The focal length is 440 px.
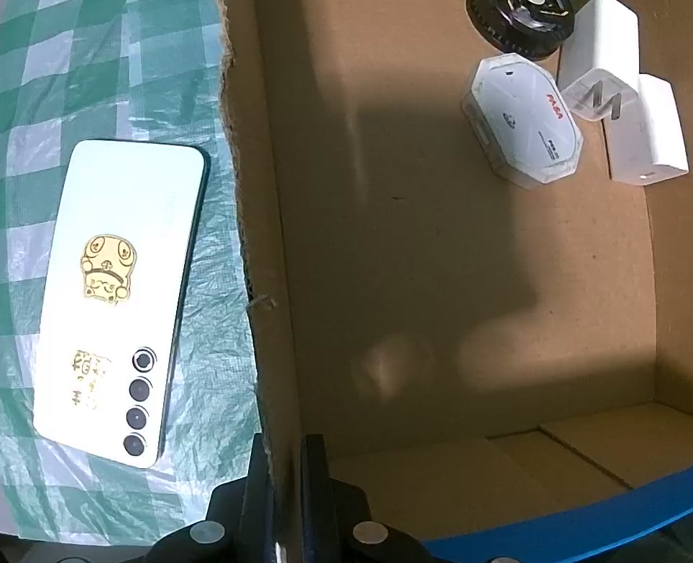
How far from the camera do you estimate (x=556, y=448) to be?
0.583 feet

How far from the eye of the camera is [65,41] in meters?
0.187

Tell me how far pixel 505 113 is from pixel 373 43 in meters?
0.073

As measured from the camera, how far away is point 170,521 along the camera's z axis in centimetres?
18.9

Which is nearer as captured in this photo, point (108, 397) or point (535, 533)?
point (535, 533)

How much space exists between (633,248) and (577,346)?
0.069m

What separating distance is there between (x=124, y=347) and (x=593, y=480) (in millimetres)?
214

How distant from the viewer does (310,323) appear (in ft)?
0.639

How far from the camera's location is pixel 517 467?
162 mm

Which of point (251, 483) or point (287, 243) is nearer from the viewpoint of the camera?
point (251, 483)

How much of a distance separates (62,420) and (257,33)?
8.65 inches

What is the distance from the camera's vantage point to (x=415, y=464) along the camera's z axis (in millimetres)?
178

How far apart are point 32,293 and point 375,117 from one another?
192 millimetres

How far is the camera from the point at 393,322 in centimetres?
19.9

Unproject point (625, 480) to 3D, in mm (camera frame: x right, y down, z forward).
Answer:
(113, 72, 135)

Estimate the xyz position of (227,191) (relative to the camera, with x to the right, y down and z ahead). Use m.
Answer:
(-0.054, -0.042, 0.196)

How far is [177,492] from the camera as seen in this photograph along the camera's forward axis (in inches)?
7.50

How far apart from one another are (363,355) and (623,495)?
4.99 inches

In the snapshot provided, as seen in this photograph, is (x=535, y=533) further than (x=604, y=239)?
No

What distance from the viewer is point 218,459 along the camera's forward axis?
19.3cm

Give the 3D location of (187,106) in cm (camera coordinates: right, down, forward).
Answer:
(-7.4, -8.8, 19.3)
